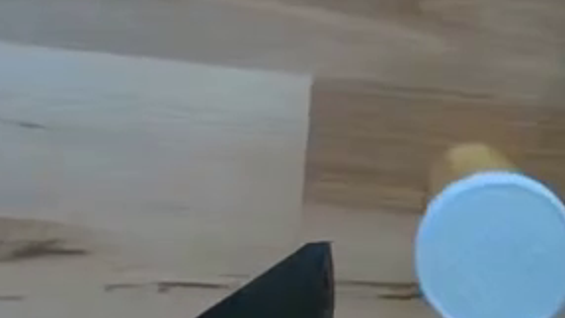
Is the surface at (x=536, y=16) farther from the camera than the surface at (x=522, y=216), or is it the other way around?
The surface at (x=536, y=16)
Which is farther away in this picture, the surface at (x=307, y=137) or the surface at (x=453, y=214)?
The surface at (x=307, y=137)
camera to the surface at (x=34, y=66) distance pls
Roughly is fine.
176 mm
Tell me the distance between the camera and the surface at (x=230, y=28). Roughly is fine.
164 mm
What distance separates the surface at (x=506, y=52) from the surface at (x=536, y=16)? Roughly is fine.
11 mm
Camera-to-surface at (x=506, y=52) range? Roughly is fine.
150 mm
